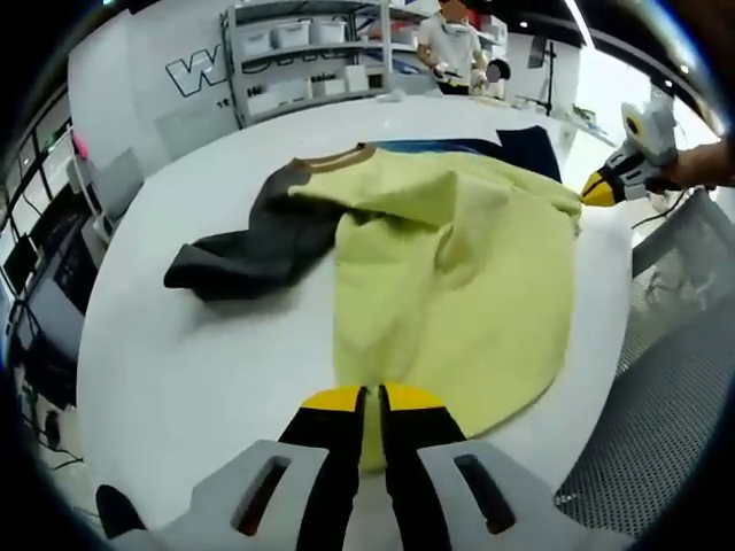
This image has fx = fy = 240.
**Range to the surface at [194, 217]?**
Maybe 27.7 centimetres.

**Does the yellow garment at [459, 287] lie farther from the camera than the brown collar at [333, 157]? Answer yes or no.**
No

**Could you tell me how far apart the white round table at [172, 367] and the yellow garment at [459, 287] really are?**
About 22.5 centimetres, straight-line.

**What distance separates the white round table at [172, 367] from the camera?**
About 12.9 centimetres.

**Which is the far one, the surface at [414, 409] or the surface at [211, 245]?**
The surface at [211, 245] sits farther back.

**What's the depth to the surface at [378, 71]?**
Its depth is about 222.3 centimetres.

**How far is the surface at [507, 243] beyond the surface at [191, 251] as seen from the camera?**
3.3 centimetres farther.

**distance from camera to the surface at [338, 237]?**
Close to 19.4 centimetres.

